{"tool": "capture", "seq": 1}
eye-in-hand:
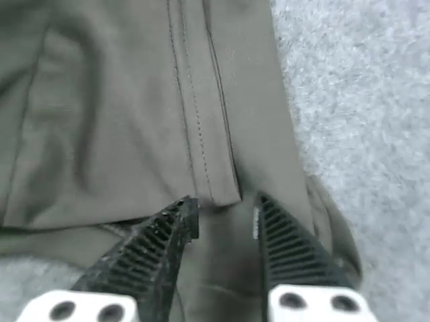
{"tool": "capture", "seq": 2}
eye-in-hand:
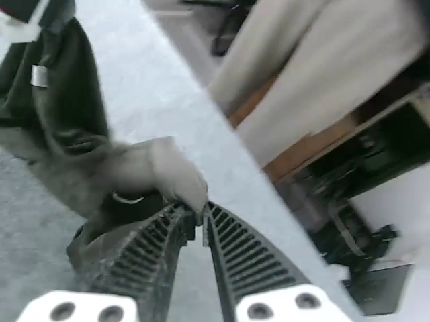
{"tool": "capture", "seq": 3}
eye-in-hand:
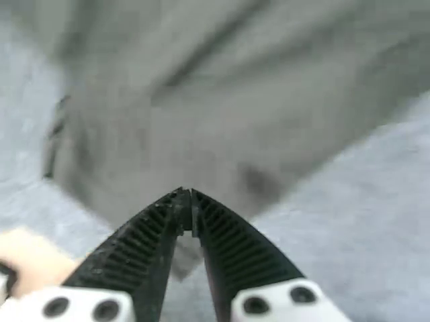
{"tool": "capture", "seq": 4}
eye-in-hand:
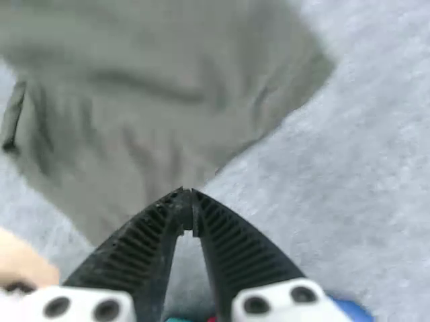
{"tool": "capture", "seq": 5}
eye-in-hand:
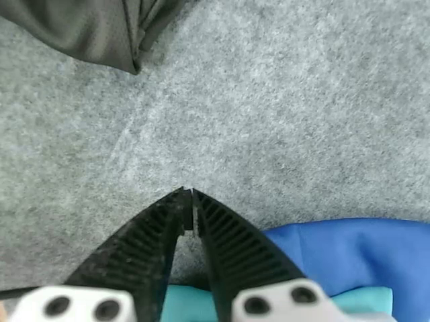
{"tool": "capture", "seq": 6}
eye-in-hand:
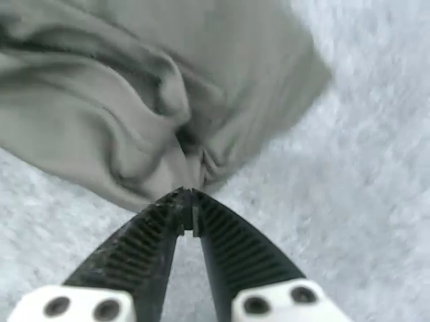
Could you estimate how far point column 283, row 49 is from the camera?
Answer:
6.7 in
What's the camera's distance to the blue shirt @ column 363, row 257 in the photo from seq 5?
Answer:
6.6 in
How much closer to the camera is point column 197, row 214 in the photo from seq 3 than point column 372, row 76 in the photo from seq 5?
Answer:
1.8 in
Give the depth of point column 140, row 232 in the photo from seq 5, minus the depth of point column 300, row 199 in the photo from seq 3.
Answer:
-3.8 in
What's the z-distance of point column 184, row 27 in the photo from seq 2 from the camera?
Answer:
66.8 in
